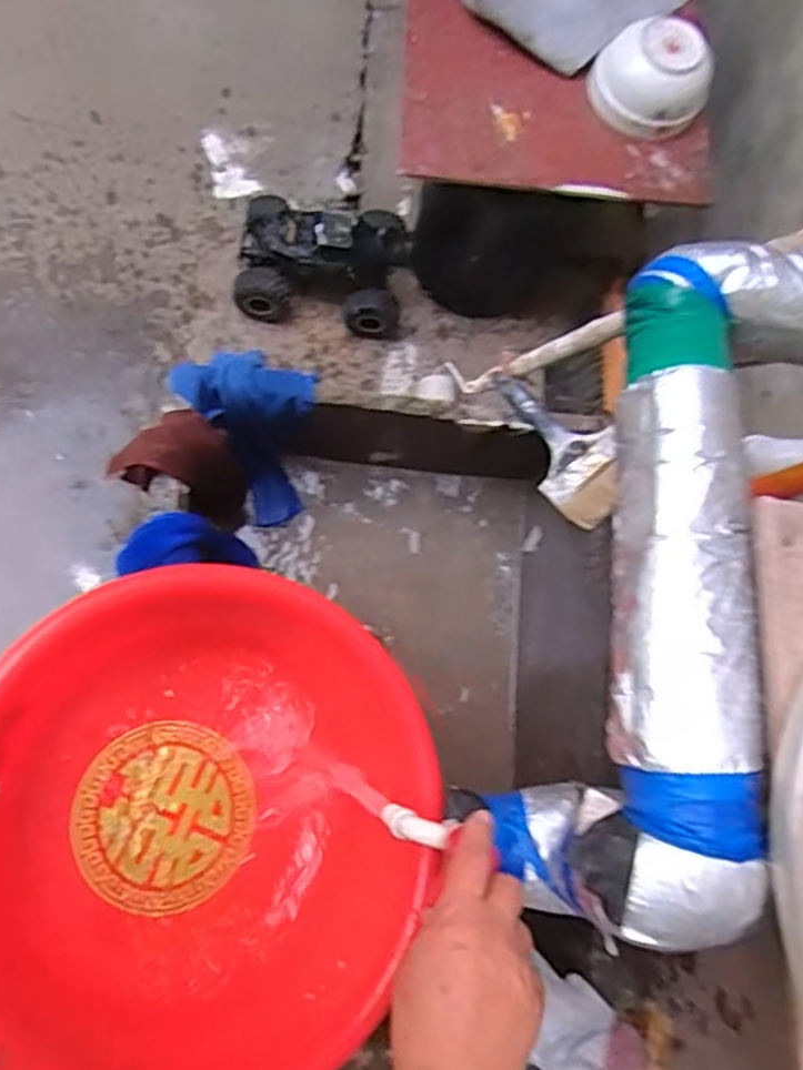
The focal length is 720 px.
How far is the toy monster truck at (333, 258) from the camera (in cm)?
114.1
